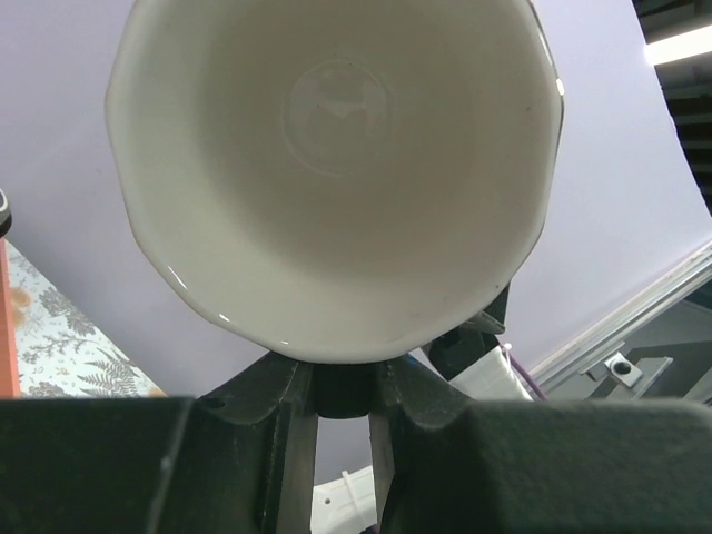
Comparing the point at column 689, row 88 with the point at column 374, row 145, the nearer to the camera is the point at column 374, row 145.
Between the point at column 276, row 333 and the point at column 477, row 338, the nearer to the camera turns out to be the point at column 276, row 333.
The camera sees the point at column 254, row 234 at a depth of 10 cm.
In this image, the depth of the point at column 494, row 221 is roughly 10 cm.
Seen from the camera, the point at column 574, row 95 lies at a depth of 70 cm.
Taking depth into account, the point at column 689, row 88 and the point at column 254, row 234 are 283 cm apart.
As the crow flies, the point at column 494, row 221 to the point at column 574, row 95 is 74 cm.
